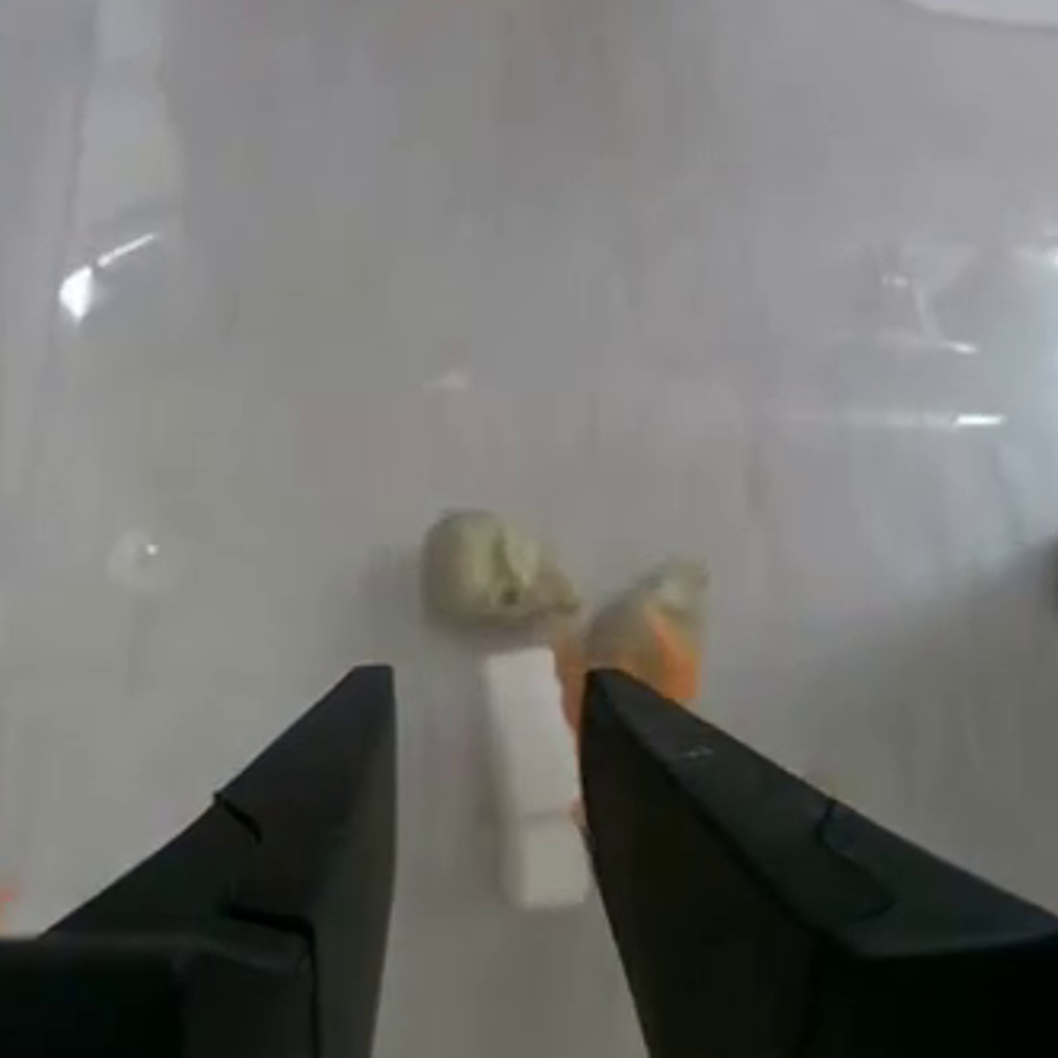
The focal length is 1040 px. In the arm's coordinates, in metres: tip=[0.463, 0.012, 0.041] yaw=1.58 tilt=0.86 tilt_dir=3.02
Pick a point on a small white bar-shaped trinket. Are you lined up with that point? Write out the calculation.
Small white bar-shaped trinket: at (524, 775)
Spot straight below the gripper: (446, 823)
Gap right in the picture ≈ 0.010 m
Gap up in the picture ≈ 0.007 m
Picture right, in the arm's axes = (cos(yaw), sin(yaw)) = (cos(1.58), sin(1.58)) = (-0.009, 1.000)
Picture up, in the arm's axes = (-sin(yaw), cos(yaw)) = (-1.000, -0.009)
Move = gap right × picture right + gap up × picture up = 0.010 × (-0.009, 1.000) + 0.007 × (-1.000, -0.009) = (-0.007, 0.010) m
Target = tip + move = (0.463, 0.012) + (-0.007, 0.010) = (0.456, 0.022) m
Distance to move = √((-0.007)² + 0.010²) = 0.012 m
Lined up (within 0.02 m)? 0.012 < 0.02, so yes
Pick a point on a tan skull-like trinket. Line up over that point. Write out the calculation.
Tan skull-like trinket: at (492, 565)
Spot straight below the gripper: (446, 823)
Gap right in the picture ≈ 0.006 m
Gap up in the picture ≈ 0.040 m
Picture right, in the arm's axes = (cos(yaw), sin(yaw)) = (cos(1.58), sin(1.58)) = (-0.009, 1.000)
Picture up, in the arm's axes = (-sin(yaw), cos(yaw)) = (-1.000, -0.009)
Move = gap right × picture right + gap up × picture up = 0.006 × (-0.009, 1.000) + 0.040 × (-1.000, -0.009) = (-0.040, 0.006) m
Target = tip + move = (0.463, 0.012) + (-0.040, 0.006) = (0.423, 0.018) m
Distance to move = √((-0.040)² + 0.006²) = 0.040 m
Lined up to begin with (within 0.02 m)? 0.040 ≥ 0.02, so no
